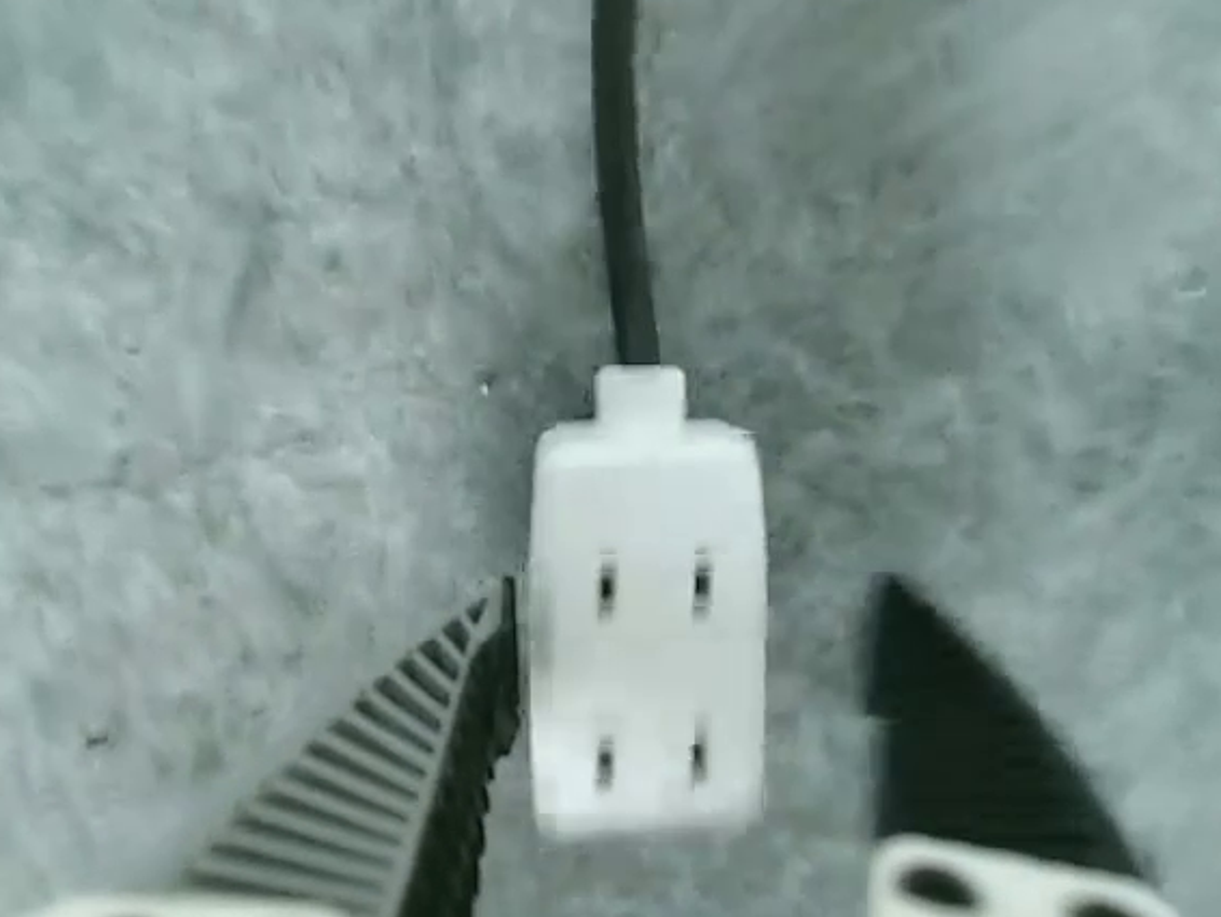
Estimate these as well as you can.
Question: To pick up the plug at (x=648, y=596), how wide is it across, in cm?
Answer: roughly 3.0 cm

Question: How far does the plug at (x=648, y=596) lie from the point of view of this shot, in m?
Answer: roughly 0.121 m

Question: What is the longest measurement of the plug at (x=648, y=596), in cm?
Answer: roughly 5.8 cm

